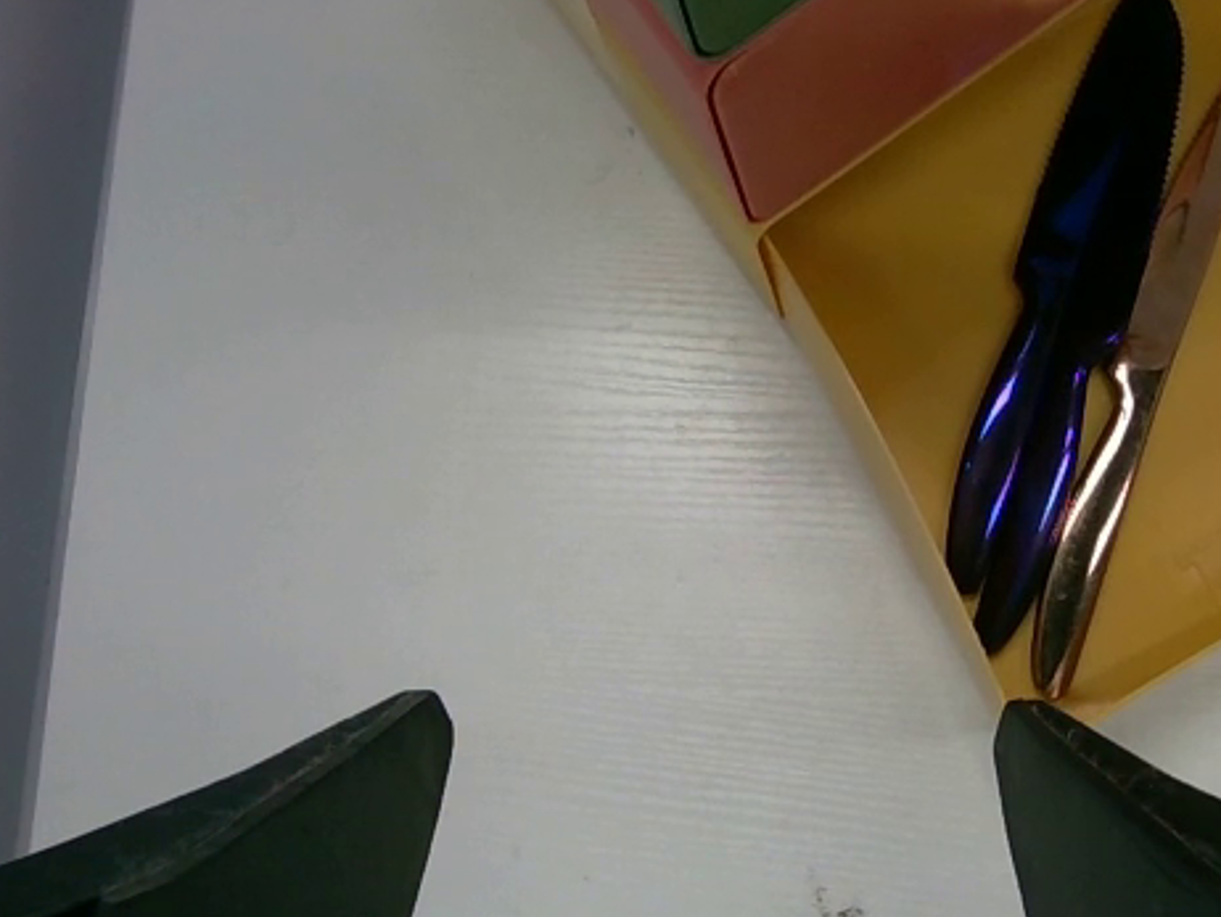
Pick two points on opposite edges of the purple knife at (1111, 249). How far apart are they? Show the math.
Real size ≈ 20.6 cm
Opposite edges: (998, 648), (1176, 20)
Size in the image = √((1176 − 998)² + (648 − 20)²) = 653 px
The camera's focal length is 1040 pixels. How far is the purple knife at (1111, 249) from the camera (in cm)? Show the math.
Depth = focal length × real size / size in the image = 1040 × 20.6 / 653 = 32.8 cm
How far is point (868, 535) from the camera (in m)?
0.331
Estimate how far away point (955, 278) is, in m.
0.331
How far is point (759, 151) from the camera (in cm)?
22.8
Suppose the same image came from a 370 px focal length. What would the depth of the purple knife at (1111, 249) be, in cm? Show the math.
Depth = focal length × real size / size in the image = 370 × 20.6 / 653 = 11.7 cm
